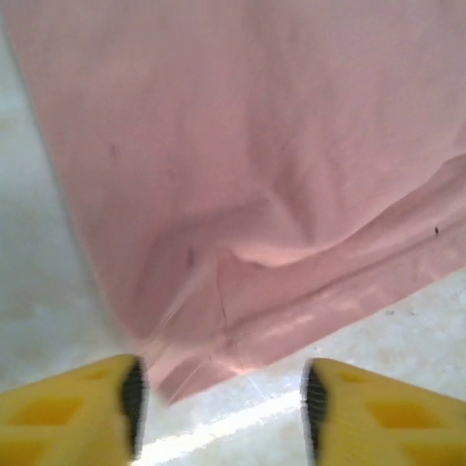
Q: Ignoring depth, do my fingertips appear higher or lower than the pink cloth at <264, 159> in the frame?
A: lower
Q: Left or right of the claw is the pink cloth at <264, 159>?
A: right
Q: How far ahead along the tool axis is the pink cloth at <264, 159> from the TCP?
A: ~12.6 centimetres
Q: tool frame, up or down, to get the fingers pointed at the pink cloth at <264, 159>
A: up
